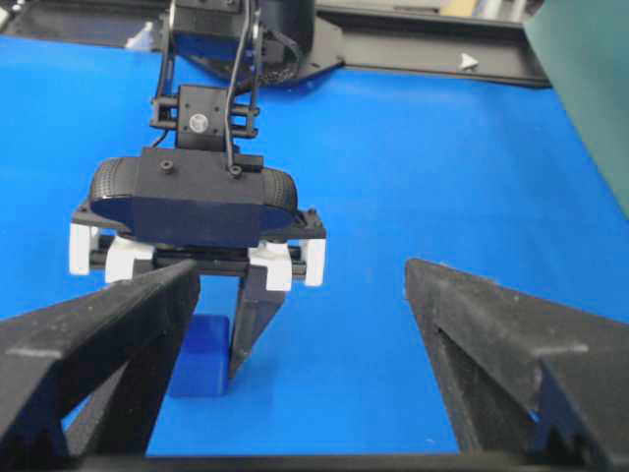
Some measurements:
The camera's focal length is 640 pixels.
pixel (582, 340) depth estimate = 91 mm
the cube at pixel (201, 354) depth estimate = 381 mm
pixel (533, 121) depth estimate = 713 mm
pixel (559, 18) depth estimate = 795 mm
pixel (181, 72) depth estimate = 703 mm
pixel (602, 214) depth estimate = 612 mm
